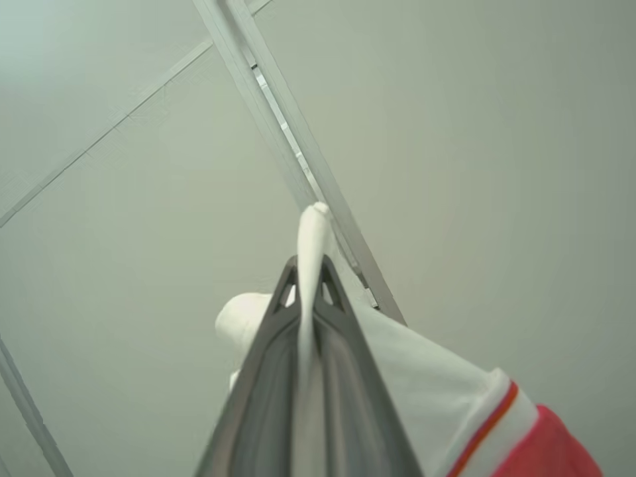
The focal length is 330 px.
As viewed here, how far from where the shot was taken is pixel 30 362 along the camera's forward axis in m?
0.692

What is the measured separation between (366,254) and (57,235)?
25.78 inches

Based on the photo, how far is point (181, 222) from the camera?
59.6 cm

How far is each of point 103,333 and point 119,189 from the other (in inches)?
11.85

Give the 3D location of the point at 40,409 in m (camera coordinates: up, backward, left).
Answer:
(-0.387, -0.675, 0.622)

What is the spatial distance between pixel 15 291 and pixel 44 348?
0.146 meters

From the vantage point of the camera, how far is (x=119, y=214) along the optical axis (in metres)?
0.626

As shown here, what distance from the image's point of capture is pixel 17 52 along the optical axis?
2.048ft

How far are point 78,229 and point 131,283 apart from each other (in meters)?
0.175

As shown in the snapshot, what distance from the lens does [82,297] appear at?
655mm

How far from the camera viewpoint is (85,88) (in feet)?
1.984

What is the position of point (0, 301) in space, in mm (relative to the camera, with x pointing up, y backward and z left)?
(-146, -691, 735)

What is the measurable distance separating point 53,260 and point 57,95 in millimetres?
347

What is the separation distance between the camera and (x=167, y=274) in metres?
0.604

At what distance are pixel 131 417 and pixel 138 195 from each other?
46.5 centimetres

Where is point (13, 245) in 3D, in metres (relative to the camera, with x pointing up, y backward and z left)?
(-0.016, -0.691, 0.701)

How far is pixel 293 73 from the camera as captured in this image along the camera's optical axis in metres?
0.508

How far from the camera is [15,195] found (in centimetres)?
67.0
